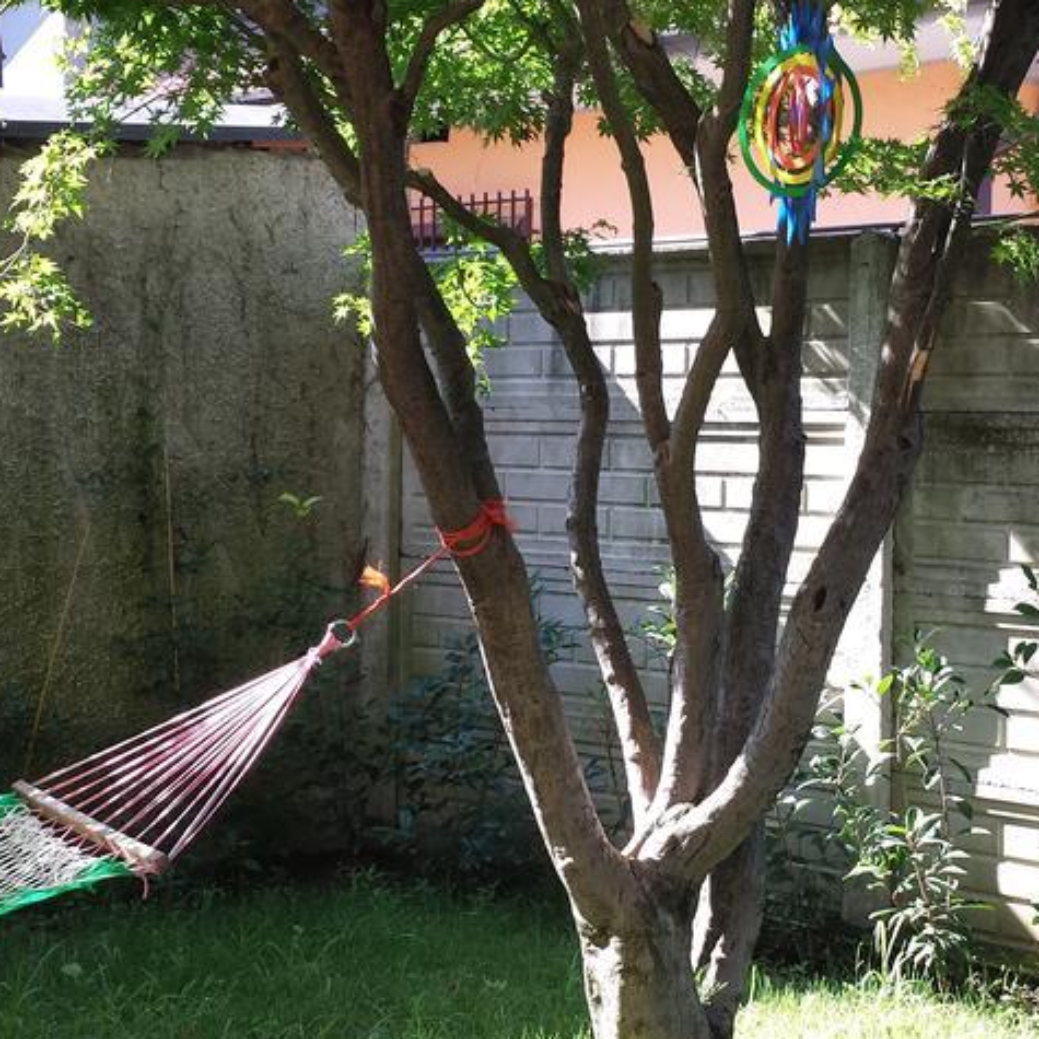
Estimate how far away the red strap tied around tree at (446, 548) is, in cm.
301.3
